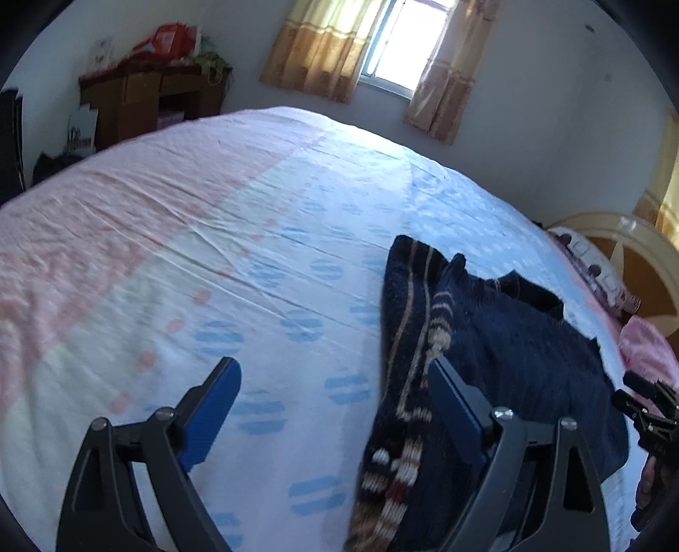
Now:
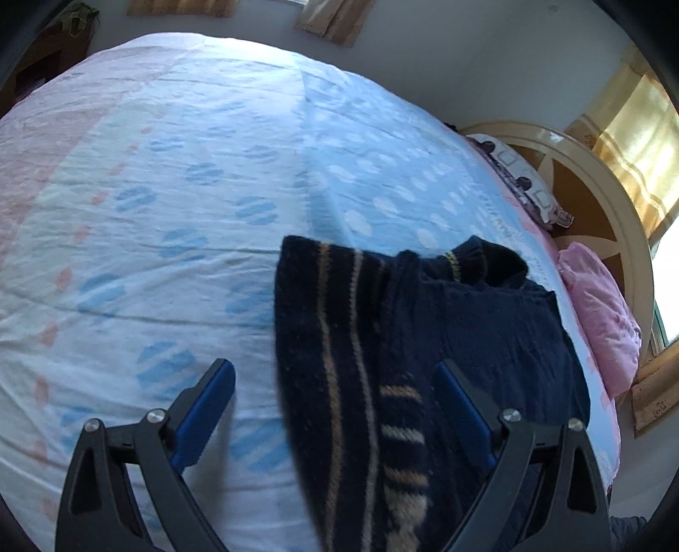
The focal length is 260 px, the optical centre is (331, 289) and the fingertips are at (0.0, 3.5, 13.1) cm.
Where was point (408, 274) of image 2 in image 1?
[457, 263]
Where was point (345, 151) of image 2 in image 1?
[436, 220]
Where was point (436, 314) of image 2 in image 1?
[476, 294]
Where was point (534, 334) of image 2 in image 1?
[566, 352]
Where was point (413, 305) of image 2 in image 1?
[458, 280]
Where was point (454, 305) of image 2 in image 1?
[491, 297]
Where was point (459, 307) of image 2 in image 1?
[494, 299]
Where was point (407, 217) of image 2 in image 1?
[472, 262]
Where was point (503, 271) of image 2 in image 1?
[541, 303]
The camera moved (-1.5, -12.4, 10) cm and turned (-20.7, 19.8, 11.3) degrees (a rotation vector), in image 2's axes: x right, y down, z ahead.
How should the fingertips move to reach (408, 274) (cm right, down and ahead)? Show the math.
In image 1: (457, 263)
Lens distortion: small
Without the rotation = (457, 263) rotated by (20.7, -19.8, -11.3) degrees = (350, 151)
Shift in y = 151 - 274 = -123 px
Pixels from centre = 151 - 289 = -138 px
Depth = (focal length * move down - pixels from centre * move ahead) / shift = (260 * (-12.4) - (-138) * 10) / (-123) = (-3224 - (-1380)) / (-123) = -1844 / (-123) = 15.0 cm
Right of the camera ≈ 4.6 cm
Down from the camera ≈ -0.9 cm
Offset = (right, down, depth) - fingertips = (4.6, -0.9, 15.0) - (0.0, 3.5, 13.1) = (4.6, -4.4, 1.9) cm
Between the fingers? no
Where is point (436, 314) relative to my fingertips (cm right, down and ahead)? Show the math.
In image 1: (476, 294)
Lens distortion: large, but it has little effect on this depth
Without the rotation = (476, 294) rotated by (20.7, -19.8, -11.3) degrees = (369, 182)
Shift in y = 182 - 314 = -132 px
Pixels from centre = 182 - 289 = -107 px
Depth = (focal length * move down - pixels from centre * move ahead) / shift = (260 * (-12.4) - (-107) * 10) / (-132) = (-3224 - (-1070)) / (-132) = -2154 / (-132) = 16.3 cm
Right of the camera ≈ 7.0 cm
Down from the camera ≈ 1.7 cm
Offset = (right, down, depth) - fingertips = (7.0, 1.7, 16.3) - (0.0, 3.5, 13.1) = (7.0, -1.8, 3.2) cm
Between the fingers? no
